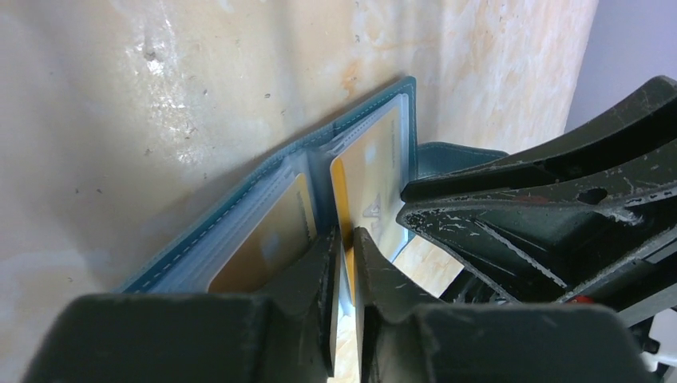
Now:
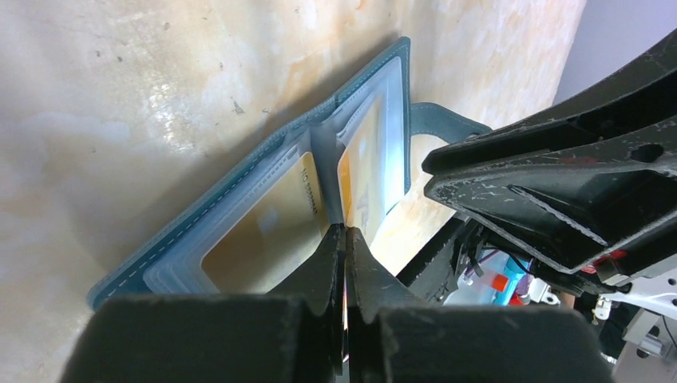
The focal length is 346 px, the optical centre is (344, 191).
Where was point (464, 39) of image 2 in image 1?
[461, 105]
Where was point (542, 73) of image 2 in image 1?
[546, 119]
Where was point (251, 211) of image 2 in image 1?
moved
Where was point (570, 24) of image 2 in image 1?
[571, 70]
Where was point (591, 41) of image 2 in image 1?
[594, 84]
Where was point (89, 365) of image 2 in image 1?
on the gripper
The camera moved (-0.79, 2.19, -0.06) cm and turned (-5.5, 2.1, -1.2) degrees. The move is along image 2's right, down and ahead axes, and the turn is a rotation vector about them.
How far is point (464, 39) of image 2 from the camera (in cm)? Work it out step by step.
Match in image 1: (461, 105)
Lens distortion: small
Without the rotation = (461, 105) rotated by (5.5, -2.1, 1.2) degrees = (452, 72)
Shift in y = 72 - 39 = 33 px
Pixels from centre = 72 - 191 = -119 px
Depth = (focal length * move down - pixels from centre * move ahead) / shift = (346 * 2.19 - (-119) * (-0.06)) / 33 = (757.74 - 7.14) / 33 = 750.6 / 33 = 22.7 cm
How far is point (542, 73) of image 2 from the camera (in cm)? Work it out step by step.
Match in image 1: (546, 119)
Lens distortion: small
Without the rotation = (546, 119) rotated by (5.5, -2.1, 1.2) degrees = (536, 90)
Shift in y = 90 - 73 = 17 px
Pixels from centre = 90 - 191 = -101 px
Depth = (focal length * move down - pixels from centre * move ahead) / shift = (346 * 2.19 - (-101) * (-0.06)) / 17 = (757.74 - 6.06) / 17 = 751.68 / 17 = 44.2 cm
